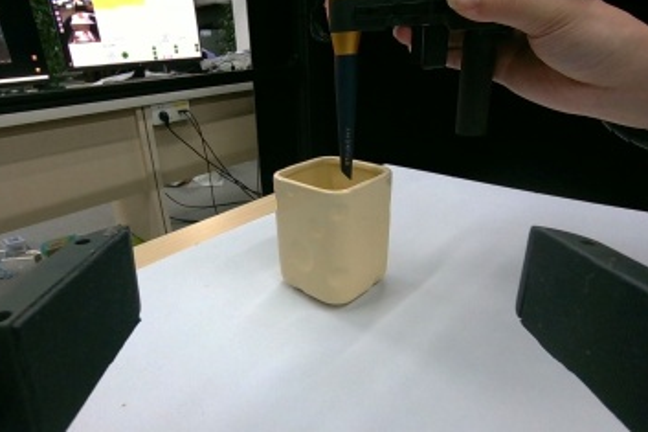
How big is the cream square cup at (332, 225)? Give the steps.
Real size ≈ 13.7 cm
Edge pixels: (332, 157), (332, 304)
Size in the image = 304 − 157 = 147 px
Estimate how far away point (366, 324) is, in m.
0.322
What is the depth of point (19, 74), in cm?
148.4
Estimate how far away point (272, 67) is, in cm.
134.8
